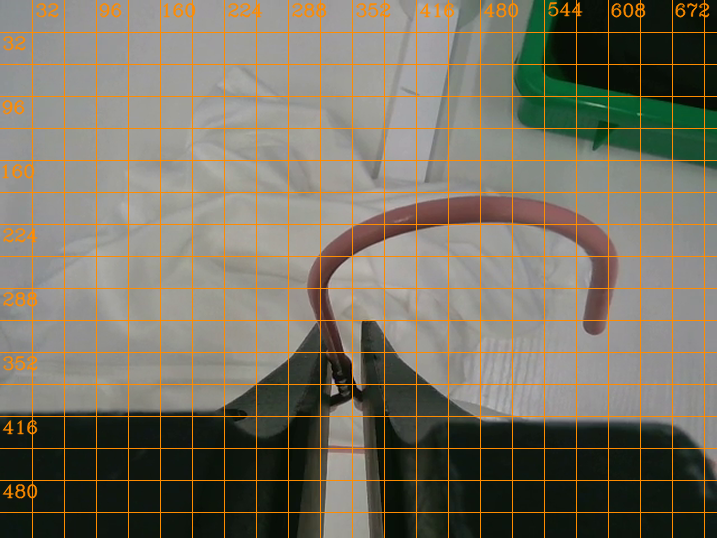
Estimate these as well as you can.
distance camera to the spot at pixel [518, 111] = 28.4 cm
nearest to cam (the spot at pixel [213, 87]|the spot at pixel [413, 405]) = The spot at pixel [413, 405]
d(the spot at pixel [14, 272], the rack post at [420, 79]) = 30.7 cm
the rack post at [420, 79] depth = 27.9 cm
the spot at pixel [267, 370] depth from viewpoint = 27.4 cm
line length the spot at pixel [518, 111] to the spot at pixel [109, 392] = 32.4 cm
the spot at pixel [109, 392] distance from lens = 28.5 cm
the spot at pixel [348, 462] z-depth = 26.8 cm
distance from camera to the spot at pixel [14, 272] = 30.3 cm
